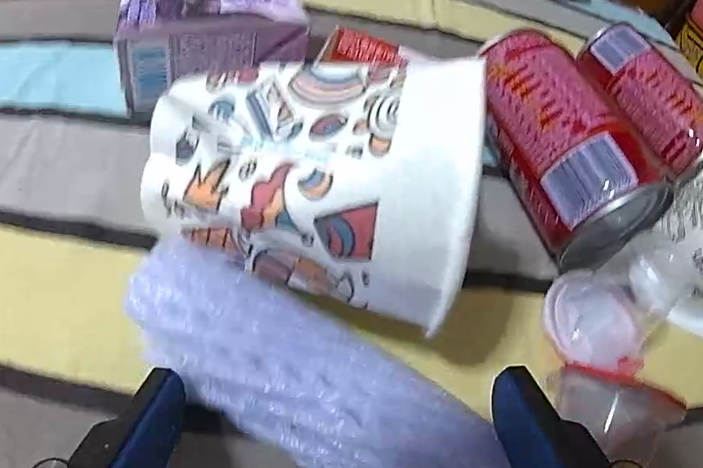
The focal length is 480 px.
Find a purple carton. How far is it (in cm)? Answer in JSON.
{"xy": [180, 27], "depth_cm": 14.5}
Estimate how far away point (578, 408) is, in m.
0.108
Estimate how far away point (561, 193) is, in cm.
14.0
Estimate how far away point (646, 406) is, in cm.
9.8
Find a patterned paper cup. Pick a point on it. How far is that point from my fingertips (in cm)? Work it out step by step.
Where the fingertips would meet: pixel (335, 373), depth ≈ 13.1 cm
Patterned paper cup: pixel (337, 178), depth ≈ 9.7 cm
Forward = object depth - fingertip depth = 9.7 - 13.1 = -3.4 cm
Right of the fingertips ≈ 0.0 cm
Down from the fingertips ≈ -4.9 cm
Total distance = √(forward² + right² + down²) = √((-3.4)² + 0.0² + (-4.9)²) = 6.0 cm
